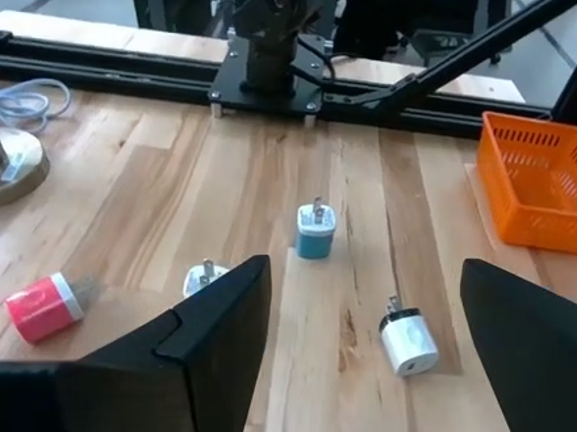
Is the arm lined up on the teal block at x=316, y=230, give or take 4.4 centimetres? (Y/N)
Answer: N
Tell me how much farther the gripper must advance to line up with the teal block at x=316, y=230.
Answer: It's 21.3 centimetres.
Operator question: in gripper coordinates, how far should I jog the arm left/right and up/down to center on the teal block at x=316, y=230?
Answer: Move the gripper 2.1 centimetres to the left and 7.4 centimetres down.
